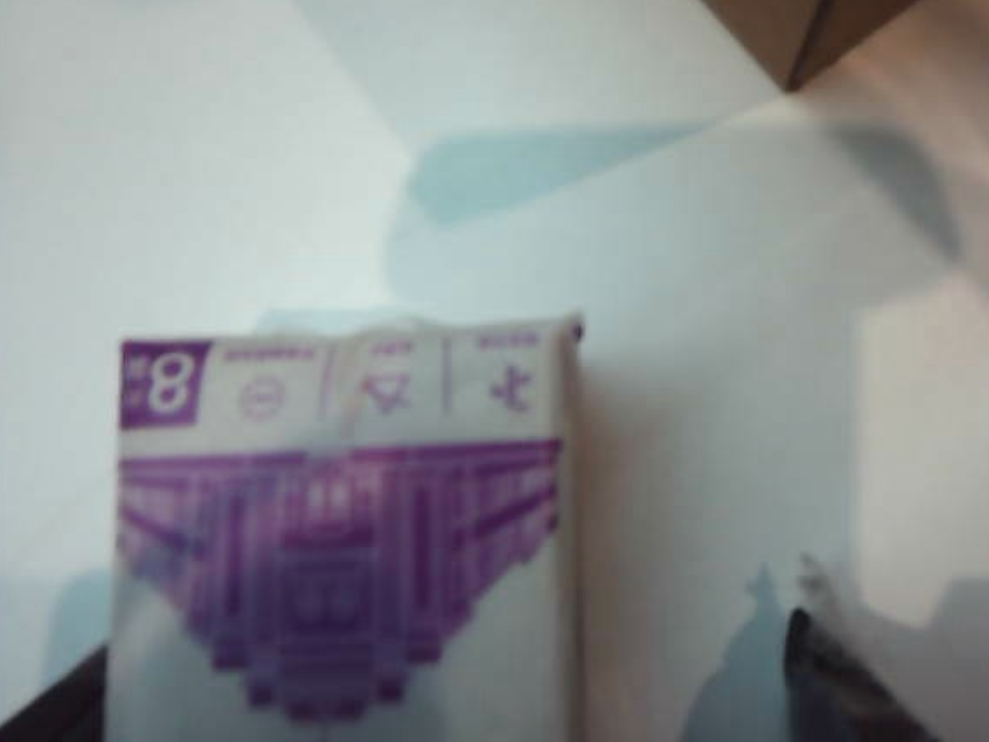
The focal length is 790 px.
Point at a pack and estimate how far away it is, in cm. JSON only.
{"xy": [346, 516], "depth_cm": 8.0}
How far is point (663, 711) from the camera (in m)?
0.11
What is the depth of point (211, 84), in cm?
13.3
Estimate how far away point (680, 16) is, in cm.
12.8
